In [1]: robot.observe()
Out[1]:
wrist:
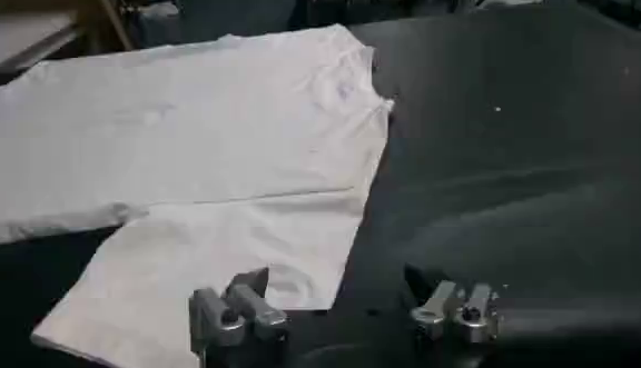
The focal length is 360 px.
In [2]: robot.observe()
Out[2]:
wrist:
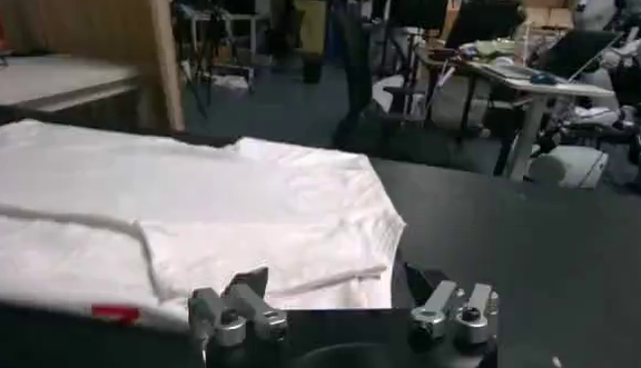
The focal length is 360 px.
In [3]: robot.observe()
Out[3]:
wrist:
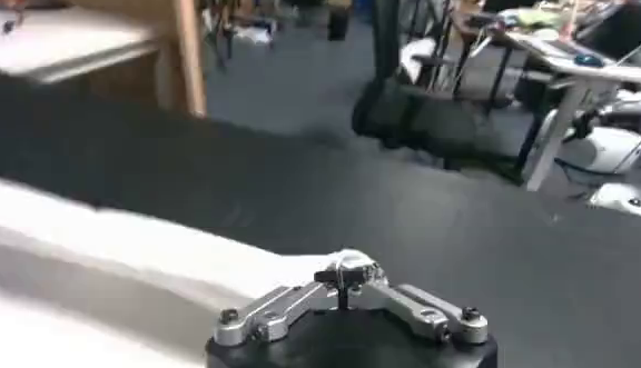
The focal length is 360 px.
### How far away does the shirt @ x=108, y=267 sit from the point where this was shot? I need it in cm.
30.9

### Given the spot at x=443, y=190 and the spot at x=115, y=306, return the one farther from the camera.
spot at x=443, y=190

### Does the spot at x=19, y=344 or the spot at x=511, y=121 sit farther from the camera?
spot at x=511, y=121

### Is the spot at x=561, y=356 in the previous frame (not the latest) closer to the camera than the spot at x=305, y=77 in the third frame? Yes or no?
yes

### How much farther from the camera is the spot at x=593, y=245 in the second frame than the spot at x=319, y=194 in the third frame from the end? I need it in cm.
7.6

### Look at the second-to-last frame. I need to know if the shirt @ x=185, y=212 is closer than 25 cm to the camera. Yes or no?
no

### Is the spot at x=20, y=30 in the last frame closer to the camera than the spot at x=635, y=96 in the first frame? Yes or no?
no

